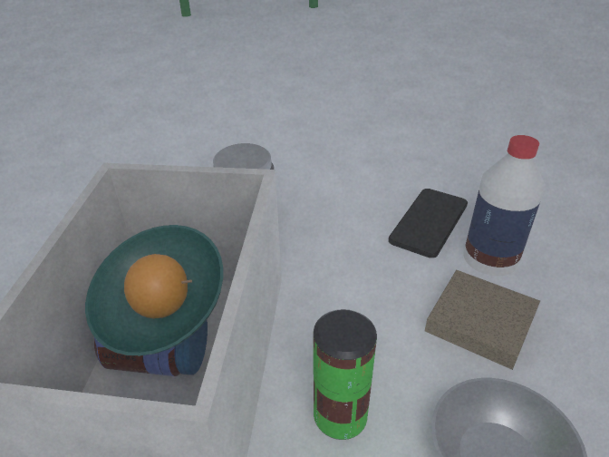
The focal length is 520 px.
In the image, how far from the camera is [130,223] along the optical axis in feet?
2.043

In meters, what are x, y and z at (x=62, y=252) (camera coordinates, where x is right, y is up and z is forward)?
(-0.235, -0.023, 0.486)

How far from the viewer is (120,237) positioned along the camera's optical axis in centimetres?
61.2

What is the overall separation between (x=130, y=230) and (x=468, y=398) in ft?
1.389

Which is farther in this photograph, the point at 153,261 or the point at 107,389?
the point at 107,389

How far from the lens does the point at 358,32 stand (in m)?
1.370

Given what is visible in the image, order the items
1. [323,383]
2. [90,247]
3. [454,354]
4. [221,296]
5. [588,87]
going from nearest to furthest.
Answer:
[323,383], [90,247], [454,354], [221,296], [588,87]

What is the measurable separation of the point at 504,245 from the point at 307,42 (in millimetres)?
875

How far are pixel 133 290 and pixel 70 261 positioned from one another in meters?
0.087

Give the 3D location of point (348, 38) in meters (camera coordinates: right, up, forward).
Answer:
(0.110, 0.484, 1.337)

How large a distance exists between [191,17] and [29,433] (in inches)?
54.37

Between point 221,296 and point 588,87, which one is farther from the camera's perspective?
point 588,87

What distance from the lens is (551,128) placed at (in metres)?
0.960

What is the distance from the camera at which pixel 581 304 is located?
2.096 feet

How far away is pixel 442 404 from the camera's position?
0.500 m

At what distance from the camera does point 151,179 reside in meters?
0.576

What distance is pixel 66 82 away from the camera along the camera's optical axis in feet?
3.869
